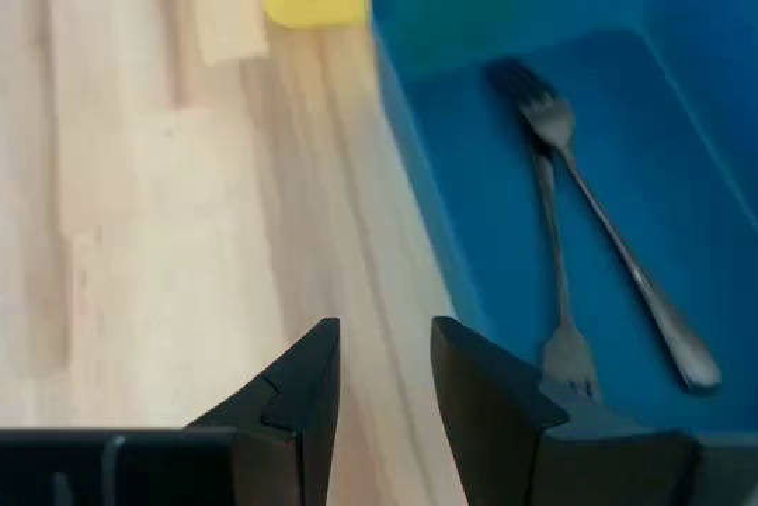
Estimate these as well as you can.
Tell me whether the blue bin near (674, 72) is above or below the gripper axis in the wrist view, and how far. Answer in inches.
Up: 2.5 in.

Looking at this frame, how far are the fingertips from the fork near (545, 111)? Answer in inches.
7.8 in.

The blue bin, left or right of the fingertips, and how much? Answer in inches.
Right: 7.1 in.

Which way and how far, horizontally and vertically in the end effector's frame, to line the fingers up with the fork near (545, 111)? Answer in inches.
Right: 3.9 in, up: 1.7 in.

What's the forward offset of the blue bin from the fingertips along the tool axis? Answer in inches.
7.4 in.

